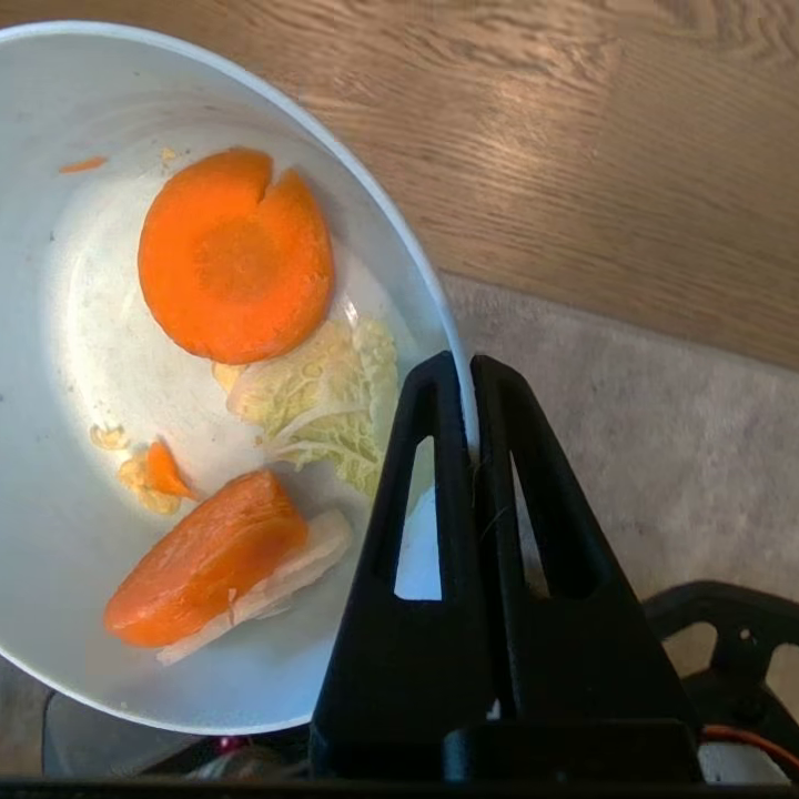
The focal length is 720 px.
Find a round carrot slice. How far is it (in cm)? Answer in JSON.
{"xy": [234, 242], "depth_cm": 14.0}
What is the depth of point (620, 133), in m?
0.709
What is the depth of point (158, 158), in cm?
14.3
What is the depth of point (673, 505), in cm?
78.0
